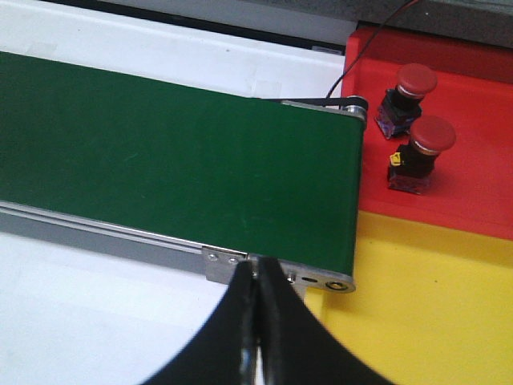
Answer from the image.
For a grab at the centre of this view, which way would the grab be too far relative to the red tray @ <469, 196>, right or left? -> left
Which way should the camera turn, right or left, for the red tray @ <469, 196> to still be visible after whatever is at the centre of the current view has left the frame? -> right
